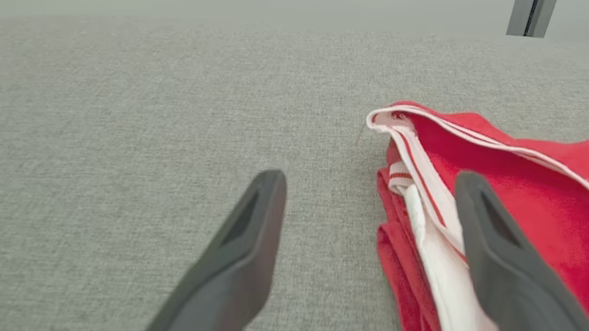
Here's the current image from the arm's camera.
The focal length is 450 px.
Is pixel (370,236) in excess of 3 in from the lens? yes
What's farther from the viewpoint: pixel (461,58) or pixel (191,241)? pixel (461,58)
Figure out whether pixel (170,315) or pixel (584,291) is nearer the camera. pixel (170,315)
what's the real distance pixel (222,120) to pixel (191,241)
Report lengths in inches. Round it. approx. 4 in
